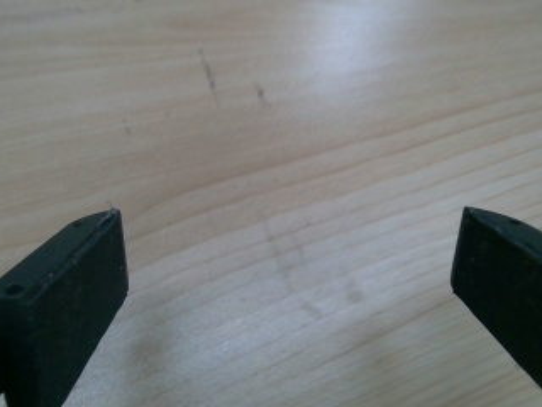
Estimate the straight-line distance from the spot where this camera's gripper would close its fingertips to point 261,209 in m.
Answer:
0.030

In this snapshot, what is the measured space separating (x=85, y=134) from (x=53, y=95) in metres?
0.030

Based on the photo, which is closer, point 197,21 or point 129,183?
point 129,183

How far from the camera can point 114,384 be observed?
107 millimetres

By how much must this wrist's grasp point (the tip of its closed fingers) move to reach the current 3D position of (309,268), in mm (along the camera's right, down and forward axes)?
(10, 16, 19)

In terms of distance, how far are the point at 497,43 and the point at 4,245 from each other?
26.6 centimetres

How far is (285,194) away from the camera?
0.485 ft

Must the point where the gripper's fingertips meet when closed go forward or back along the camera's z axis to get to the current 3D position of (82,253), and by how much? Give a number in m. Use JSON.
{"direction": "back", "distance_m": 0.044}

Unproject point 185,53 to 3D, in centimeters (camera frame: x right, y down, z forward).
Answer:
(-4.4, -7.6, 18.5)

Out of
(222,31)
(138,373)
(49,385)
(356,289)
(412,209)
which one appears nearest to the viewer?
(49,385)

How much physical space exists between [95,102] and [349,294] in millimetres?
136

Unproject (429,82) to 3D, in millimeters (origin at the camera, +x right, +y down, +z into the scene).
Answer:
(81, -62, 193)

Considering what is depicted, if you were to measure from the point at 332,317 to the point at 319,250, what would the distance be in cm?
2.5

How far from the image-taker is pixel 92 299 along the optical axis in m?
0.075

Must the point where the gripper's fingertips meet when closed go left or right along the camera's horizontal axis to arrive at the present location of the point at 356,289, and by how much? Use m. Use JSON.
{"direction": "right", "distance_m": 0.027}

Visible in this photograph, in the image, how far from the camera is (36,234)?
127 millimetres

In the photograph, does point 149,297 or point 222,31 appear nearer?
point 149,297

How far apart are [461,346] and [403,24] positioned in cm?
17.9

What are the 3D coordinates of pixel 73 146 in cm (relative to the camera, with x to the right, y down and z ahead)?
(-8.2, -2.4, 14.8)

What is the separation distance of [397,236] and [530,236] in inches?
2.57

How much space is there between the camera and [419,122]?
0.177 m

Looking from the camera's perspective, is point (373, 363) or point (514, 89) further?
point (514, 89)

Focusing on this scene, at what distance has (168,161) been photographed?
15.0 centimetres

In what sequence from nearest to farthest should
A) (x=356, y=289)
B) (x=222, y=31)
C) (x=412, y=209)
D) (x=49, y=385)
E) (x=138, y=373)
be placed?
(x=49, y=385) → (x=138, y=373) → (x=356, y=289) → (x=412, y=209) → (x=222, y=31)

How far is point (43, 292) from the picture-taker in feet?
0.192

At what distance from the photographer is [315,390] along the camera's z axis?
0.112 m

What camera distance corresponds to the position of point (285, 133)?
0.165 m
